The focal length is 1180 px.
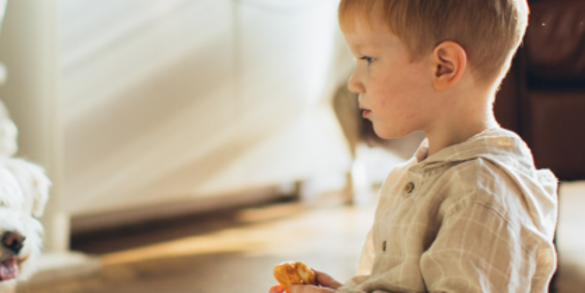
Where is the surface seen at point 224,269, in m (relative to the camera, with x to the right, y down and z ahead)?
(-0.18, 0.32, 3.08)

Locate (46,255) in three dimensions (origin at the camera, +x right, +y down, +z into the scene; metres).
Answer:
(-0.66, 0.29, 3.14)

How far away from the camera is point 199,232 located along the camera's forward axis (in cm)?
369

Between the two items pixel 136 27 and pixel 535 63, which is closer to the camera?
pixel 535 63

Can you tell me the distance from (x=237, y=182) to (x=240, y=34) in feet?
1.59

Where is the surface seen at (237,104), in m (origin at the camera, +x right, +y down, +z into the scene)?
(-0.18, -0.14, 3.86)

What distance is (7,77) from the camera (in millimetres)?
3405

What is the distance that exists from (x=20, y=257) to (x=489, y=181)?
85 centimetres

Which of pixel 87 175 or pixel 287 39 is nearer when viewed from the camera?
pixel 87 175

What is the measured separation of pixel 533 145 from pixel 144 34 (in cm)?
133

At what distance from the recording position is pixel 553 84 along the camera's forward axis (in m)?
2.71

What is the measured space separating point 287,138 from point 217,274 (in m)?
1.11

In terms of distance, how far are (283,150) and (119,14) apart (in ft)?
2.88

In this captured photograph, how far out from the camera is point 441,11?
4.77ft

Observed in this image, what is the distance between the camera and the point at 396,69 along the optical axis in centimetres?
147

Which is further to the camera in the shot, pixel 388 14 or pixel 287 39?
pixel 287 39

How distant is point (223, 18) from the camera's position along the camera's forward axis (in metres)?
3.78

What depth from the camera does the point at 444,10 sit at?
1453mm

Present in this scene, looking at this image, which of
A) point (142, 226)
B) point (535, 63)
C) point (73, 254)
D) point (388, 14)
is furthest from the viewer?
point (142, 226)

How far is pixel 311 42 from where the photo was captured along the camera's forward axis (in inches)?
162

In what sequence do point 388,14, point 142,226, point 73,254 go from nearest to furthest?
point 388,14
point 73,254
point 142,226

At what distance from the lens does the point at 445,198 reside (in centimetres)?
144

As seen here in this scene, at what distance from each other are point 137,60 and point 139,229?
0.59 m
